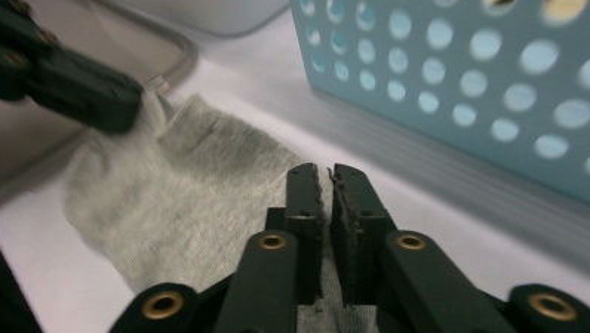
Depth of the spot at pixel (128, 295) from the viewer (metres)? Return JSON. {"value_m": 0.115}
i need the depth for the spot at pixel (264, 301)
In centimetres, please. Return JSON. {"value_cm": 5.2}
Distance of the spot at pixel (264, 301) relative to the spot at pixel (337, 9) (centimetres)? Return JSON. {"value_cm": 11.9}
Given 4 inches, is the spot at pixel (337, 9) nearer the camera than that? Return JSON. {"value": false}
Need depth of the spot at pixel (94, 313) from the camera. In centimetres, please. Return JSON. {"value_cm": 12.5}
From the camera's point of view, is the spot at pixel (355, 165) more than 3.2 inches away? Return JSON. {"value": true}
